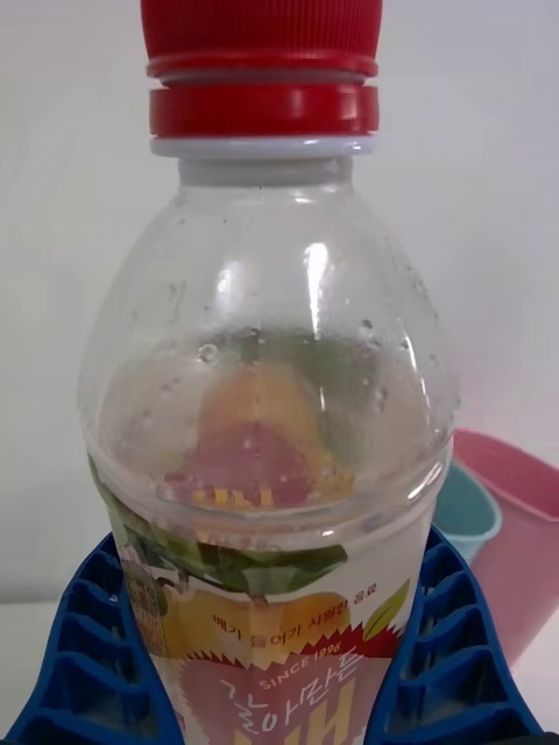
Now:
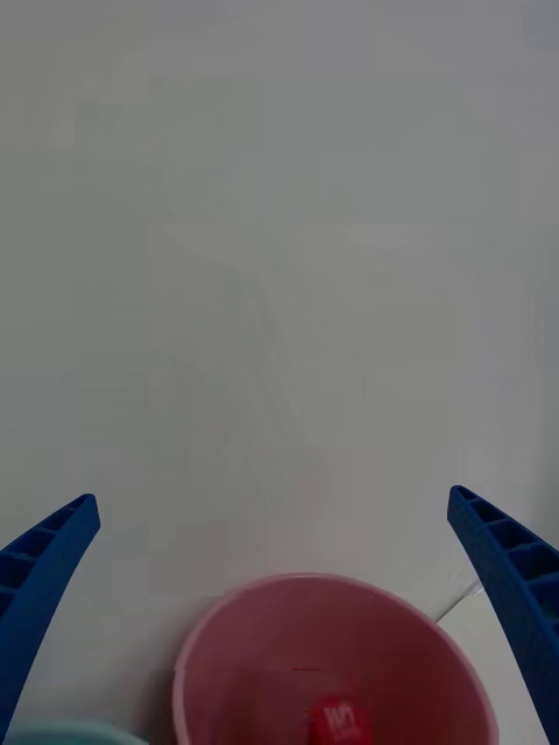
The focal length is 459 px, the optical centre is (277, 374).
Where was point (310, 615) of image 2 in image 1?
[504, 459]
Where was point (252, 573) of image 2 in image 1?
[480, 418]
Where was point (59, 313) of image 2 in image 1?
[484, 224]
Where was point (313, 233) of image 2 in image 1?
out of view
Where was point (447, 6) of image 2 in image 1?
out of view
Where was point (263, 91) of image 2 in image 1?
out of view
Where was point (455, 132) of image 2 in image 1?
out of view
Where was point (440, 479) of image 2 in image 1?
out of view
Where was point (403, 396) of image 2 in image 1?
out of view
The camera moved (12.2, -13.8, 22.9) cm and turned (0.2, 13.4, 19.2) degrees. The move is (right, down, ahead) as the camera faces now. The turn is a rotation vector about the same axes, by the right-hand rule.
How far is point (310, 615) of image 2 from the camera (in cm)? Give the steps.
In image 1: (504, 459)
Lens distortion: small
Corrected for the turn = (504, 459) rotated by (-0.2, -13.4, -19.2) degrees = (398, 398)
Shift in y = 398 - 615 = -217 px
Pixels from centre = 398 - 374 = 24 px
Depth = (focal length * move down - pixels from centre * move ahead) / shift = (459 * (-13.8) - 24 * 22.9) / (-217) = (-6334.2 - 549.6) / (-217) = -6883.8 / (-217) = 31.7 cm
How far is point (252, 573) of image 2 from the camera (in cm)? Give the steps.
In image 1: (480, 418)
Lens distortion: small
Corrected for the turn = (480, 418) rotated by (-0.2, -13.4, -19.2) degrees = (367, 369)
Shift in y = 369 - 573 = -204 px
Pixels from centre = 369 - 374 = -5 px
Depth = (focal length * move down - pixels from centre * move ahead) / shift = (459 * (-13.8) - (-5) * 22.9) / (-204) = (-6334.2 - (-114.5)) / (-204) = -6219.7 / (-204) = 30.5 cm
